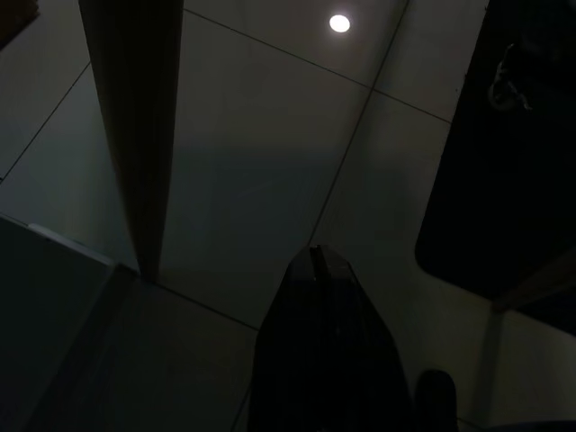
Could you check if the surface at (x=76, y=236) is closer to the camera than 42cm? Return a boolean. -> false
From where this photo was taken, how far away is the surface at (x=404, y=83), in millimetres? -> 869mm
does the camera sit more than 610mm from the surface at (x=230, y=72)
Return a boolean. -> true
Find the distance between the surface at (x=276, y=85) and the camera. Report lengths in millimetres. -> 831mm
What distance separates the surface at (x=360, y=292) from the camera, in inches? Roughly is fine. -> 3in
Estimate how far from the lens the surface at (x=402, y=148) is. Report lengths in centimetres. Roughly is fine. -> 81cm
